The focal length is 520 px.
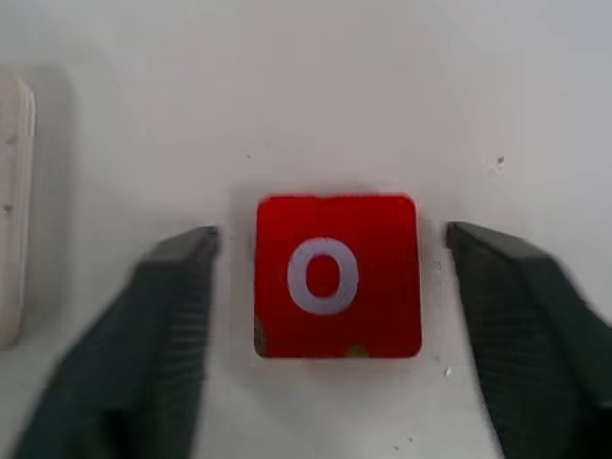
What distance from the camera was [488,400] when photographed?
8.4 centimetres

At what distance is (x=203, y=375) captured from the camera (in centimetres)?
8.8

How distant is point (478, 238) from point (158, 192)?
0.220 feet

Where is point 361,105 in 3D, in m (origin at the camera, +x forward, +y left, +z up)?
(0.118, -0.013, 0.028)

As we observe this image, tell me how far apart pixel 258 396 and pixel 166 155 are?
5.5cm

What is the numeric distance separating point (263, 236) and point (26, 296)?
5.1 centimetres

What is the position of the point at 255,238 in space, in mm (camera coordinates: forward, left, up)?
(103, 10, -2)

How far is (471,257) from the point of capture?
9.2 cm

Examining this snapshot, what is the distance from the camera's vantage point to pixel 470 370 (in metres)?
0.108

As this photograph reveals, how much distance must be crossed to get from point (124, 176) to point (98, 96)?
0.020 metres

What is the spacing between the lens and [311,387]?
0.108 m

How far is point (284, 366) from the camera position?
4.29 inches

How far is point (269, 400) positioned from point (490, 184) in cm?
6.6

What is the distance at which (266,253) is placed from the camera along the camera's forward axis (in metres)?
0.102

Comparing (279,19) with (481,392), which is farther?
(279,19)

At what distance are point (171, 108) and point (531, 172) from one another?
0.082 metres

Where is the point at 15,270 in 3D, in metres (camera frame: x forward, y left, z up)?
(0.104, 0.058, -0.008)

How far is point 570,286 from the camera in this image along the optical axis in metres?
0.073

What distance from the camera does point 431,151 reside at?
115mm
